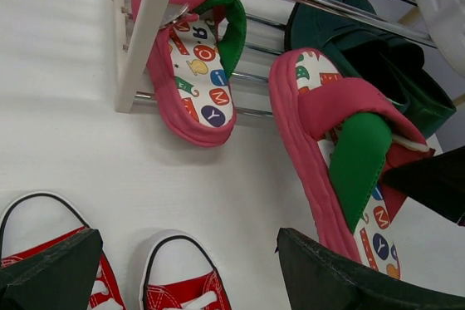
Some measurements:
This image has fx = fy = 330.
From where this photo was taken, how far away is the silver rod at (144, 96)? 37.0 centimetres
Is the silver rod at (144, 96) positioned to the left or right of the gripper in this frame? left
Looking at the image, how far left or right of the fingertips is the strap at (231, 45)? right by 4.1 centimetres
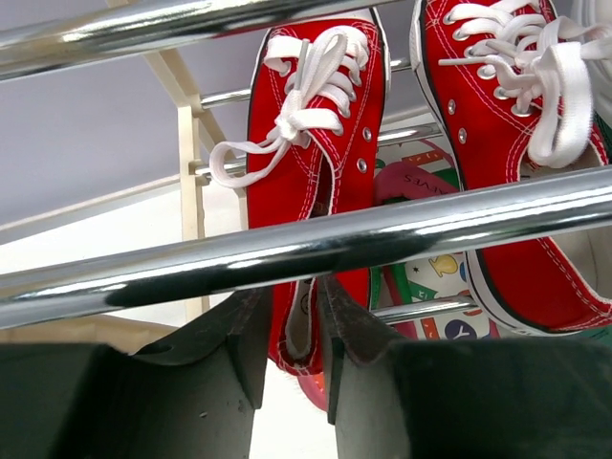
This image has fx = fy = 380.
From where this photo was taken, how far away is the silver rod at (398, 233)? 5.8 centimetres
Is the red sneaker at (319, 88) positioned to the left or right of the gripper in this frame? right
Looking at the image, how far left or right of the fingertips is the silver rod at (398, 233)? right by 2.0 centimetres
